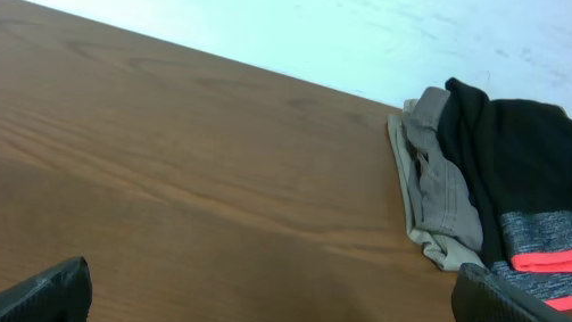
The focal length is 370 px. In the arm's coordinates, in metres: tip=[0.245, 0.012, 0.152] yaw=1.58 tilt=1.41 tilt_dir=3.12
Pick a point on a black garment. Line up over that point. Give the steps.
Black garment: at (556, 201)
Where the gripper would land: below the picture
Error right in the picture ≈ 0.281 m
Error up in the picture ≈ 0.196 m
Picture right, in the arm's axes = (cos(yaw), sin(yaw)) = (cos(1.58), sin(1.58)) = (-0.009, 1.000)
Picture up, in the arm's axes = (-sin(yaw), cos(yaw)) = (-1.000, -0.009)
Move = error right × picture right + error up × picture up = 0.281 × (-0.009, 1.000) + 0.196 × (-1.000, -0.009) = (-0.199, 0.279) m
Target = tip + move = (0.245, 0.012) + (-0.199, 0.279) = (0.046, 0.291) m
Distance to move = √((-0.199)² + 0.279²) = 0.343 m
Lined up before moving (within 0.02 m)? 0.343 ≥ 0.02, so no
